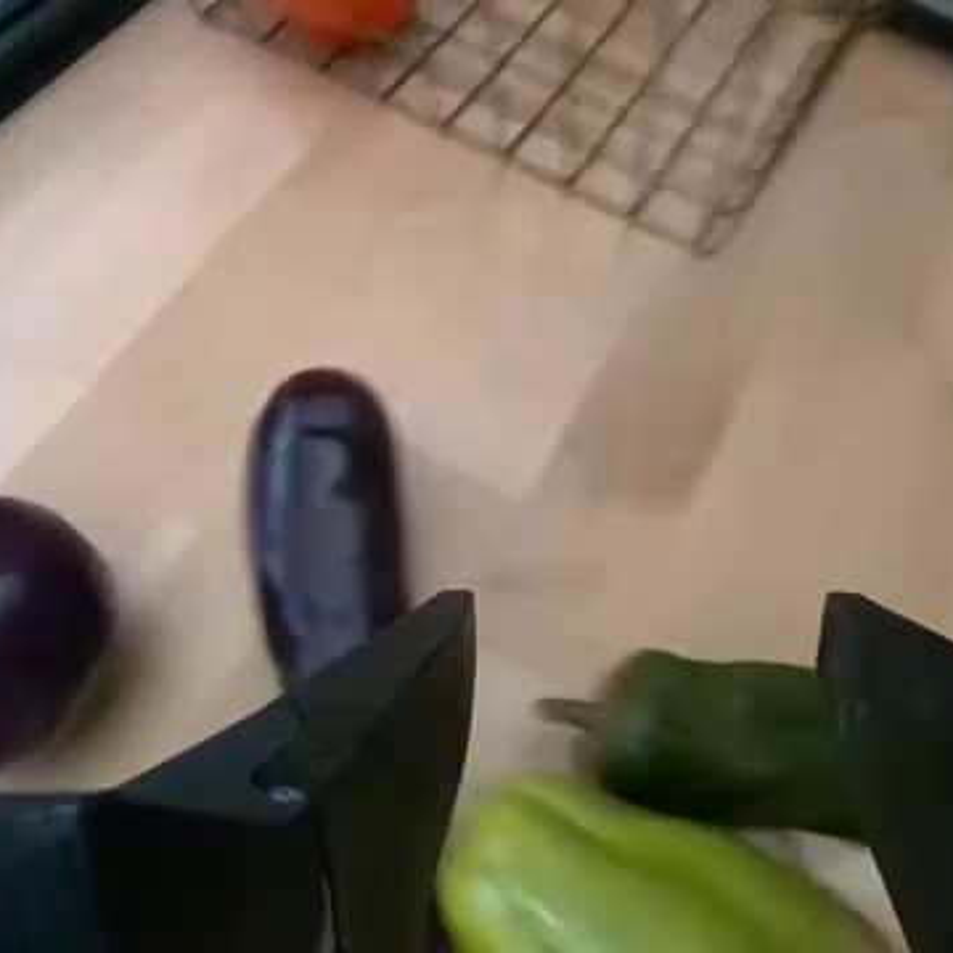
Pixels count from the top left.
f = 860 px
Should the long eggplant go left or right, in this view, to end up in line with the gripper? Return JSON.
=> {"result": "right"}
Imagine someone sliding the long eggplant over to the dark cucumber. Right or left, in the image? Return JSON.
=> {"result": "right"}
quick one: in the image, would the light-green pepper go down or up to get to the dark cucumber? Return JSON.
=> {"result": "up"}
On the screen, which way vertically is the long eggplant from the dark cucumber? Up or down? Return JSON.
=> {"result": "up"}
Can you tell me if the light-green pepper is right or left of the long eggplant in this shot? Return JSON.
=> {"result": "right"}
